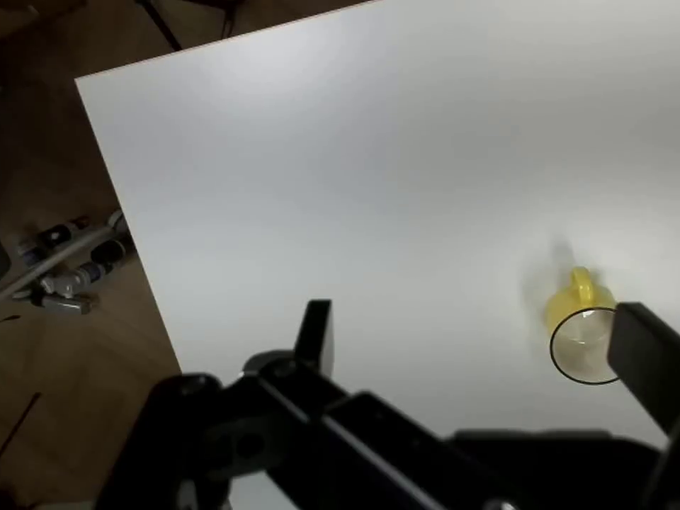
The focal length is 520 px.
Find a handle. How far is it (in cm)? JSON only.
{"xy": [581, 277], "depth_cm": 56.9}
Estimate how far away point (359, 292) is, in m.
0.685
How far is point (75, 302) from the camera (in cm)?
186.6
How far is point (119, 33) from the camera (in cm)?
158.0
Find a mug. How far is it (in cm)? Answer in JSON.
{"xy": [581, 305], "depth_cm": 55.6}
